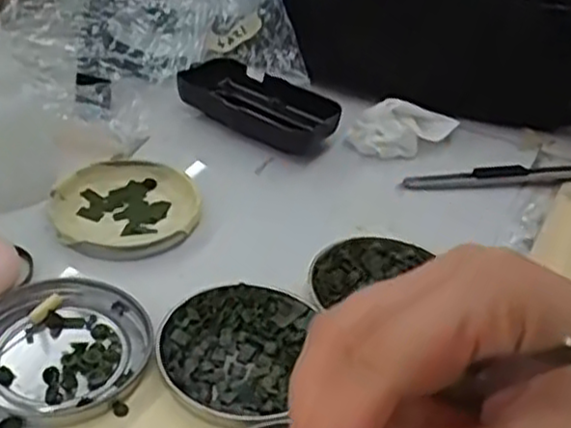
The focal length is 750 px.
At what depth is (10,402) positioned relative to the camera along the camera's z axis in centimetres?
30.2

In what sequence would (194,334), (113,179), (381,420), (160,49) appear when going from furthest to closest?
(160,49)
(113,179)
(194,334)
(381,420)

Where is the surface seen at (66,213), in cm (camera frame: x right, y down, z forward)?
(-12.1, 0.0, 40.7)

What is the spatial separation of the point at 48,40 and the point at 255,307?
27.9 centimetres

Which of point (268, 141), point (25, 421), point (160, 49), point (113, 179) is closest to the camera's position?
point (25, 421)

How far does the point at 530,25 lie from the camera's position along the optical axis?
500 millimetres

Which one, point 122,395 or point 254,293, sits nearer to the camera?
point 122,395

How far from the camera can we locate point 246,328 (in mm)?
343

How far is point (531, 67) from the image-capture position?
20.19 inches

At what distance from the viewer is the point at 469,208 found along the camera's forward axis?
17.51 inches

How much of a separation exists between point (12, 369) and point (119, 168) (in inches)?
6.03

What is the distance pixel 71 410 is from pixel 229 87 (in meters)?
0.282

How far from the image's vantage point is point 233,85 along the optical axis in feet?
1.705

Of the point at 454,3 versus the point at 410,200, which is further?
the point at 454,3

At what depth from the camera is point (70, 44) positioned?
0.509 m

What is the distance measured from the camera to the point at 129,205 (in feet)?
1.363

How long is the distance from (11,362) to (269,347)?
113mm

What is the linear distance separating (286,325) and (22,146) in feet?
0.586

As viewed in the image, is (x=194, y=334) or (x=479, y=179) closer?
(x=194, y=334)

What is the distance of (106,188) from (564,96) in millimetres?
318

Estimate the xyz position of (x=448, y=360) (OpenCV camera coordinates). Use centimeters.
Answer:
(3.9, 3.5, 18.2)

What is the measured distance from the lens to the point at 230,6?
577 millimetres

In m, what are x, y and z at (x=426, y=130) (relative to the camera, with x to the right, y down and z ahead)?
(0.093, -0.055, 0.495)
